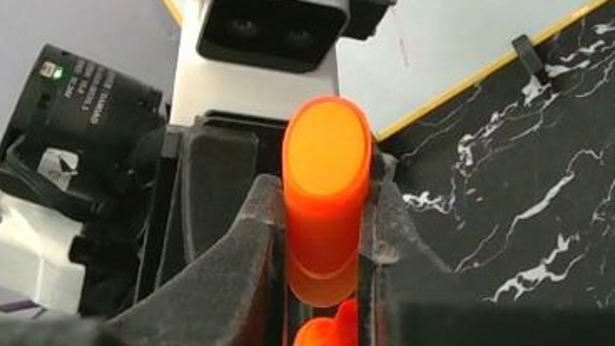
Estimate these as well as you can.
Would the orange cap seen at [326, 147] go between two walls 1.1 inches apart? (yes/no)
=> Yes
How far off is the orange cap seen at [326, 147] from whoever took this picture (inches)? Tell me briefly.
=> The orange cap seen at [326, 147] is at a depth of 5 inches.
